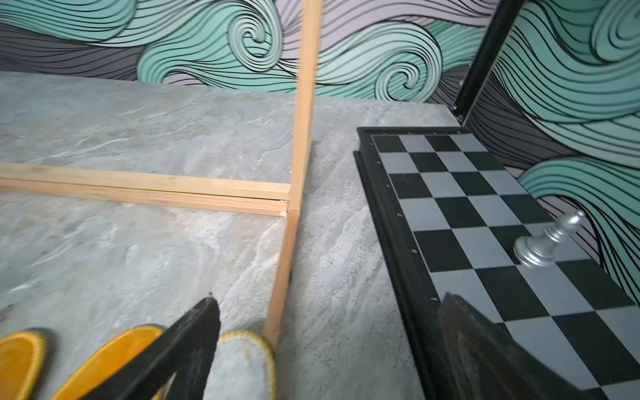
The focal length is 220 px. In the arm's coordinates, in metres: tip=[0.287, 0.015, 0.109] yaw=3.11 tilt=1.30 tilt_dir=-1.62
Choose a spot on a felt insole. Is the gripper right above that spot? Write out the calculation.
Felt insole: at (239, 367)
Where the gripper would land: (316, 385)
Error right in the picture ≈ -0.057 m
Error up in the picture ≈ 0.008 m
Picture right, in the arm's axes = (cos(yaw), sin(yaw)) = (cos(3.11), sin(3.11)) = (-1.000, 0.032)
Picture up, in the arm's axes = (-sin(yaw), cos(yaw)) = (-0.032, -1.000)
Move = error right × picture right + error up × picture up = -0.057 × (-1.000, 0.032) + 0.008 × (-0.032, -1.000) = (0.057, -0.010) m
Target = tip + move = (0.287, 0.015) + (0.057, -0.010) = (0.344, 0.005) m
Length of the move = √(0.057² + (-0.010)²) = 0.058 m
Lined up (within 0.02 m)? 0.058 ≥ 0.02, so no
